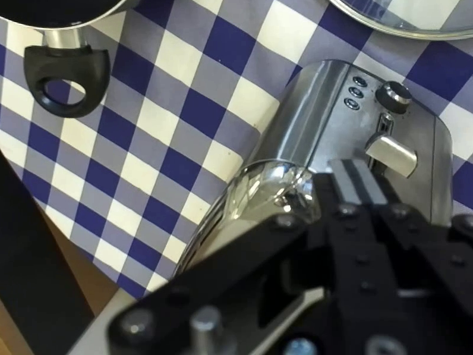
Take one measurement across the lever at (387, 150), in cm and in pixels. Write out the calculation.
Physical span ~ 3.0 cm
Opposite edges: (369, 140), (416, 167)
Span in pixels = sqrt((416 - 369)**2 + (167 - 140)**2) = 54 px
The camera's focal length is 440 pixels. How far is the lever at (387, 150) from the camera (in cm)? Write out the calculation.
Depth = focal length * physical span / span in pixels = 440 * 3.0 / 54 = 24.4 cm
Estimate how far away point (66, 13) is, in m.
0.365
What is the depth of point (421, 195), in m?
0.262
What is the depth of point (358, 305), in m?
0.083
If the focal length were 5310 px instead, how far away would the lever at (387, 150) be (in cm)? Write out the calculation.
Depth = focal length * physical span / span in pixels = 5310 * 3.0 / 54 = 295.0 cm
